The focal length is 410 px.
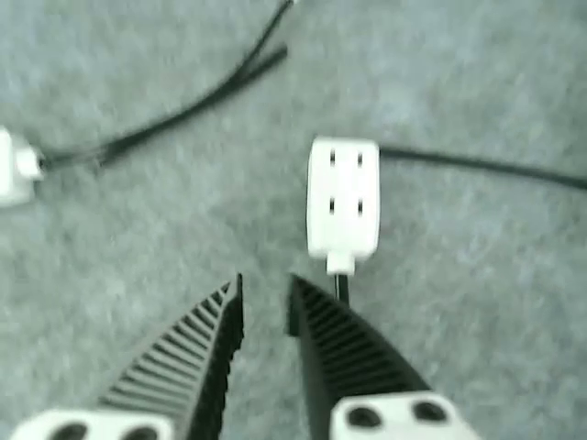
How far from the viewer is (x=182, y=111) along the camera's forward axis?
8.18 inches

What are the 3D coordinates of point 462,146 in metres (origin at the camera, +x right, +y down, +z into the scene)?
(0.084, -0.037, 0.205)

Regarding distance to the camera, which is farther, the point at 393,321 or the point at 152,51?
the point at 152,51

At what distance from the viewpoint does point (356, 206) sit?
17.0 cm

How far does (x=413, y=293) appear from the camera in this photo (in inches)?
7.32

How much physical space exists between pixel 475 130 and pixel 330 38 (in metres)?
0.089

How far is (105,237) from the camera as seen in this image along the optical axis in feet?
0.626

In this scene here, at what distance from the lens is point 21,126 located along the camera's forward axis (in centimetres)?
20.5

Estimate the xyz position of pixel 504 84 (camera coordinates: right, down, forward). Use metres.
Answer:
(0.109, -0.070, 0.214)

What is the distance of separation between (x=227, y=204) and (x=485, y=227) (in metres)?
0.122

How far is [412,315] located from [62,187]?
172 mm

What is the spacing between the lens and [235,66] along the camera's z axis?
0.215m

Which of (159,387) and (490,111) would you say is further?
(490,111)

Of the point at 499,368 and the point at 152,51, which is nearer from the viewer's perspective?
the point at 499,368

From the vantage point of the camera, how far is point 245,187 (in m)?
0.198

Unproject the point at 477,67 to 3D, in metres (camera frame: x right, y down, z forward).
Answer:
(0.096, -0.080, 0.216)

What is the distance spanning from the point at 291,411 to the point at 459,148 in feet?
0.476

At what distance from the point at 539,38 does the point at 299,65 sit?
0.130m

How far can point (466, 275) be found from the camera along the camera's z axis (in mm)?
189

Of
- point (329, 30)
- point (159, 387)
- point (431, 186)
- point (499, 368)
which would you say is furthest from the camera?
point (329, 30)

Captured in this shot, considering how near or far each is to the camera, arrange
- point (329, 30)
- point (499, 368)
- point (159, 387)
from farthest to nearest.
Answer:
point (329, 30) → point (499, 368) → point (159, 387)

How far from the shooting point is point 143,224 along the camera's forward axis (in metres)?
0.193

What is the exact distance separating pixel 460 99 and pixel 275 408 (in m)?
0.172
